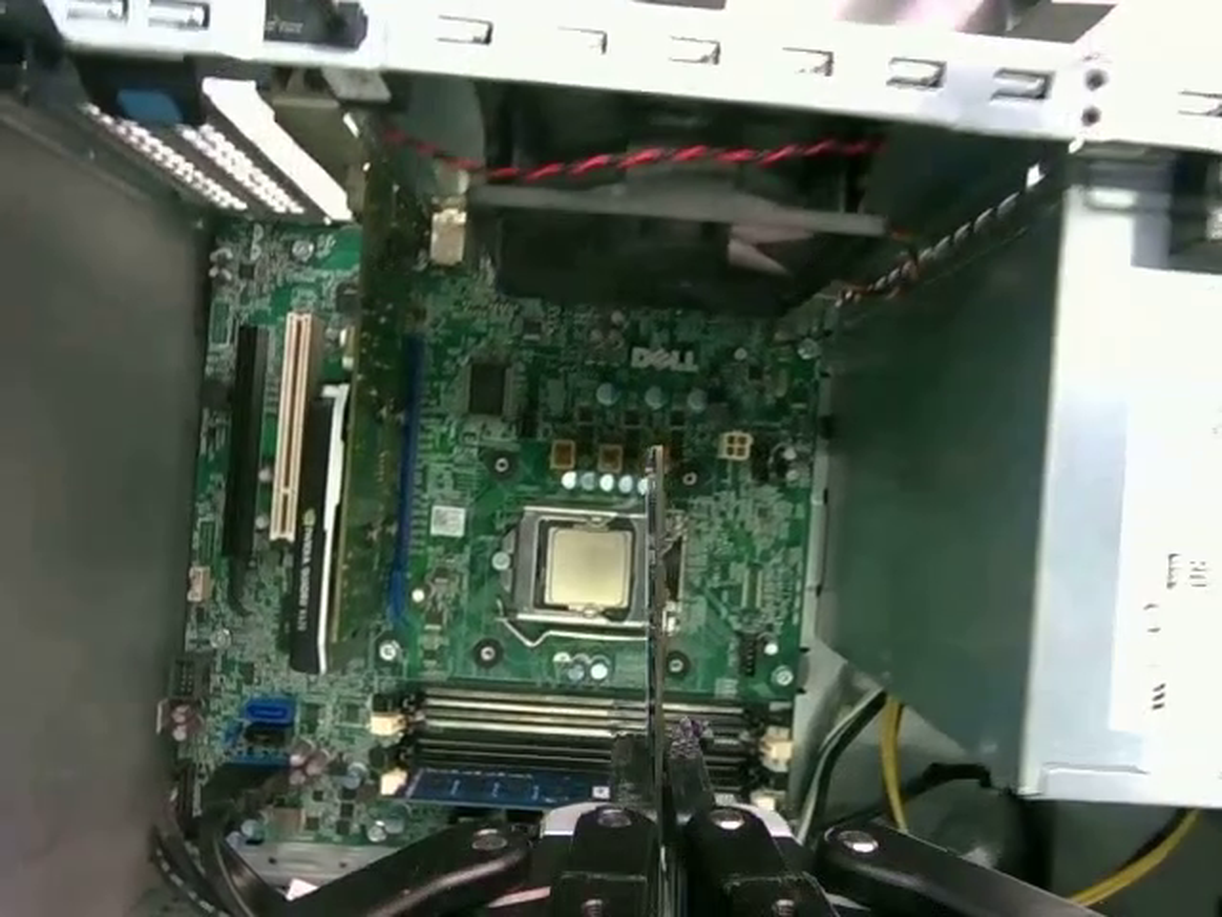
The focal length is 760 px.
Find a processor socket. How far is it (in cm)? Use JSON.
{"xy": [579, 568], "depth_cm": 29.7}
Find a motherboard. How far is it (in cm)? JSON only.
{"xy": [417, 577], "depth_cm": 30.0}
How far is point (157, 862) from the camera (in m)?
0.254
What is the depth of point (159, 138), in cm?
22.2
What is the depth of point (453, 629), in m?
0.301
